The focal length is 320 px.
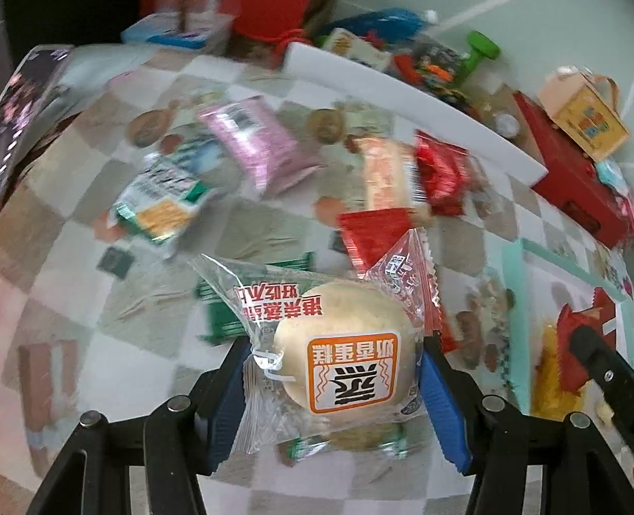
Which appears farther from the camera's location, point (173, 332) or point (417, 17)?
point (417, 17)

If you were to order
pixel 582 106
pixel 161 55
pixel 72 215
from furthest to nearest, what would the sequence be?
pixel 582 106
pixel 161 55
pixel 72 215

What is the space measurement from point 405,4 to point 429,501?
0.747 m

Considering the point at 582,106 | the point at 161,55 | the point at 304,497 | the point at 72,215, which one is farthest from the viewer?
the point at 582,106

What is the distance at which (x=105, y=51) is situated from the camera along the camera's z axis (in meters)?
0.287

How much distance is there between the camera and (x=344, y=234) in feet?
0.745

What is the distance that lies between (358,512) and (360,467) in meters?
0.034

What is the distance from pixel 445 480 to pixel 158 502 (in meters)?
0.223

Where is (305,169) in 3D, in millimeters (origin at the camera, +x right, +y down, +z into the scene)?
(-9, -71, 247)

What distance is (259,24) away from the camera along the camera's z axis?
38.6 centimetres

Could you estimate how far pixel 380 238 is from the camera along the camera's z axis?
0.224 meters

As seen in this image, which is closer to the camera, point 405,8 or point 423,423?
point 423,423

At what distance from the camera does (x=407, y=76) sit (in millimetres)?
449

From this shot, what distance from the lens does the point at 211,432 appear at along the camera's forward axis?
0.067m

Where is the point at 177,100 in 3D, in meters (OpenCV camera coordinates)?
(-0.140, -0.156, 0.266)

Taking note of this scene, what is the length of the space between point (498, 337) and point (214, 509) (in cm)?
26.9

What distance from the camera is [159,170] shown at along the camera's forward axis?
201mm

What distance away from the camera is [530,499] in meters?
0.181

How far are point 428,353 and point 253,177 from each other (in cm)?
18.8

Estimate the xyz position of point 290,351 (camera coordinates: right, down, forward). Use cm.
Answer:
(-0.8, 2.9, 9.4)

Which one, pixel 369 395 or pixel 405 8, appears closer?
pixel 369 395

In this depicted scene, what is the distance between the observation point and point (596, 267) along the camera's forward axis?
0.366 metres

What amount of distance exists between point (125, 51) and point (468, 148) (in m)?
0.484
